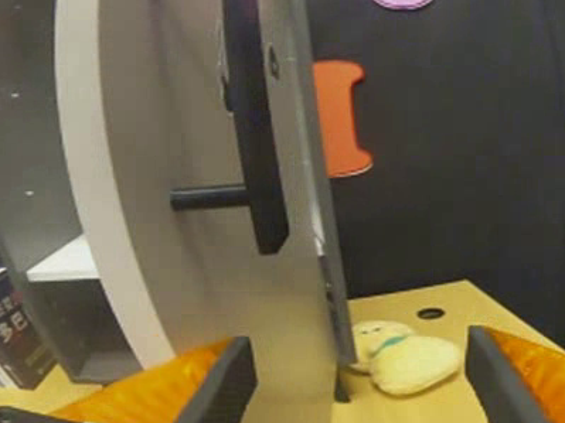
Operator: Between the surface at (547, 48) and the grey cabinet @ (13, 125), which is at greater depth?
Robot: The surface at (547, 48)
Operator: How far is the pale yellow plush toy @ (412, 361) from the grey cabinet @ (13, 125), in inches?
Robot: 27.2 inches
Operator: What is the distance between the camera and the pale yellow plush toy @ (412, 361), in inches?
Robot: 25.7 inches
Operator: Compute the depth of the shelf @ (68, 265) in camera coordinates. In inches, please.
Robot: 22.4 inches
